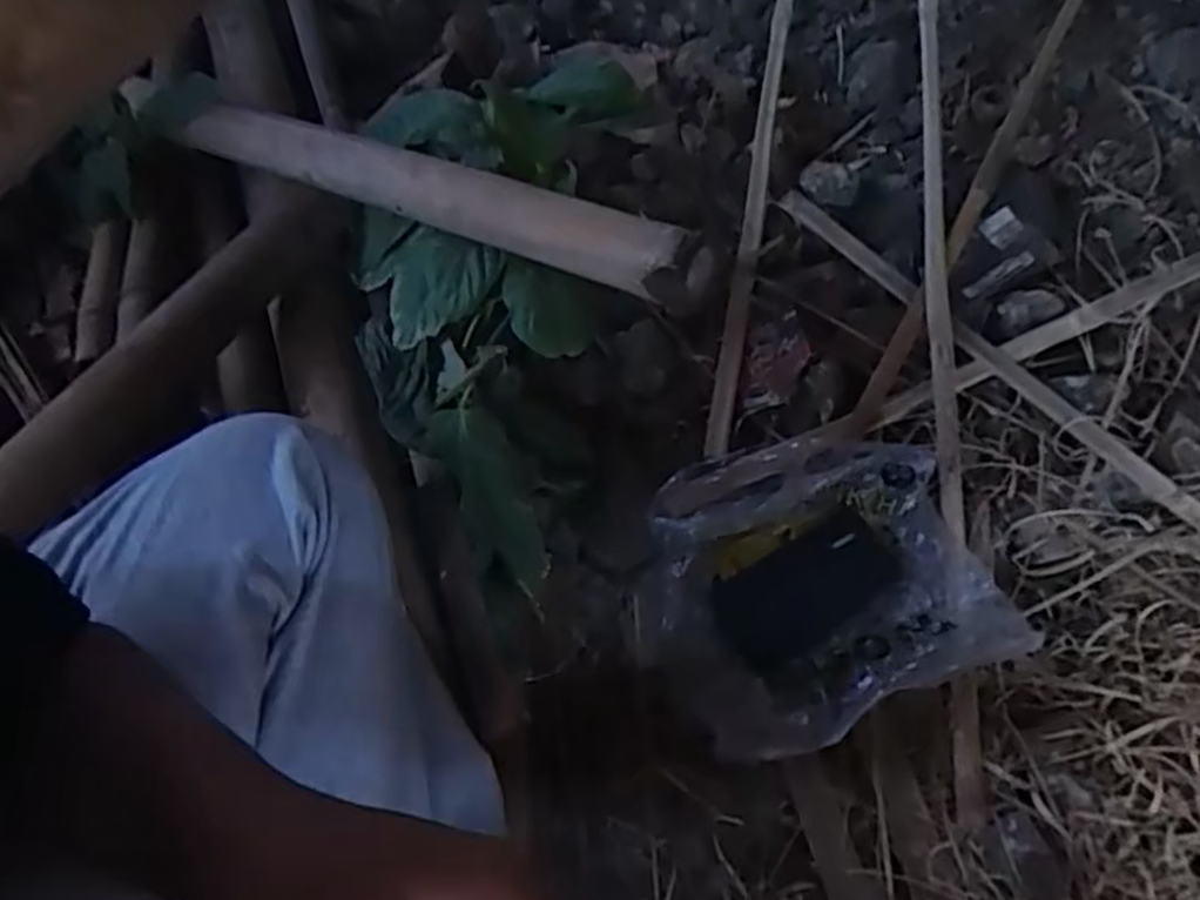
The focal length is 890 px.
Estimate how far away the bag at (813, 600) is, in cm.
76.4
